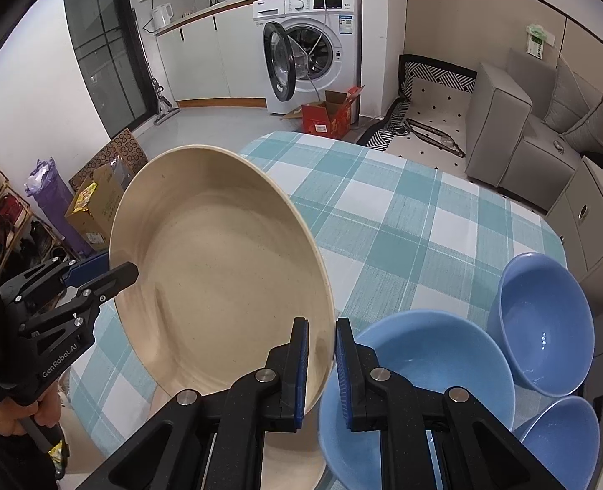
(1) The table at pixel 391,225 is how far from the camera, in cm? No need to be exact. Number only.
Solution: 36
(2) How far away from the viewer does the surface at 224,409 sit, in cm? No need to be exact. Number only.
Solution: 6
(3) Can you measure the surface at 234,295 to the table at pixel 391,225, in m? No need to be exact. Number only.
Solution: 0.27
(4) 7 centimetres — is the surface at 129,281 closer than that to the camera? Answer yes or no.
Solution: no
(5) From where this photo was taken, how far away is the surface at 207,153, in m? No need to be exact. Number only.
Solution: 0.13
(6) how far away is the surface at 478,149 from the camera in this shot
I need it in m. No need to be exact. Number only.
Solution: 0.89
